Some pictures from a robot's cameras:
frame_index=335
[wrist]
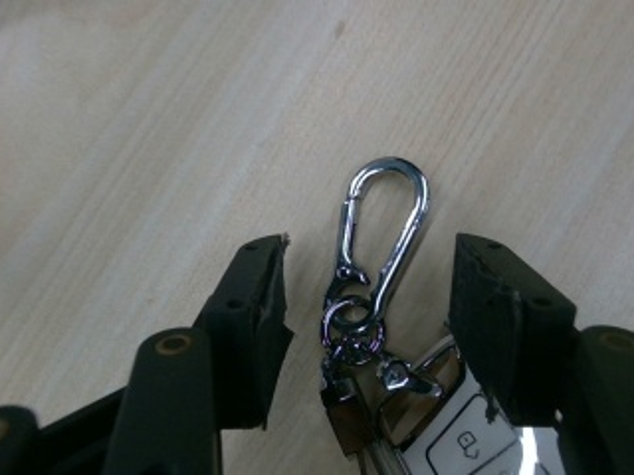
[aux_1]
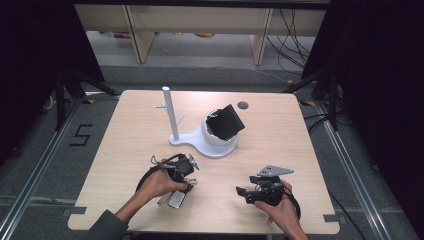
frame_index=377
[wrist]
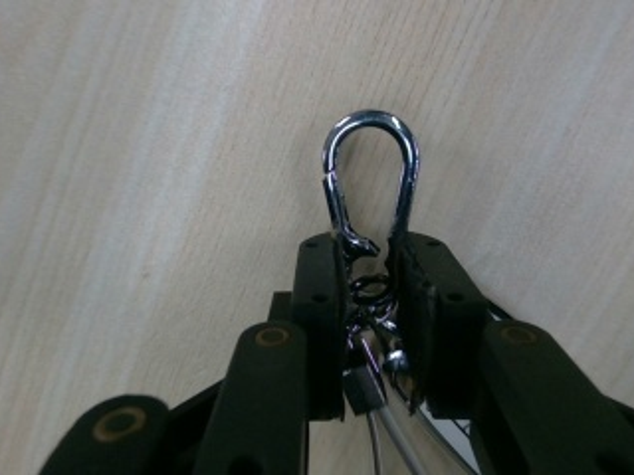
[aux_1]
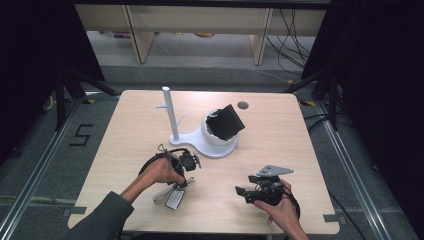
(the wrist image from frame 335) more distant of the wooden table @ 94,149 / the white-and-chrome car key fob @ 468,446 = the wooden table
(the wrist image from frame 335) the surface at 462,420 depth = 9.6 cm
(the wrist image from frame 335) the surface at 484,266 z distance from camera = 7.9 cm
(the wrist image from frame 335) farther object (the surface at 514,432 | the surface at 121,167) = the surface at 121,167
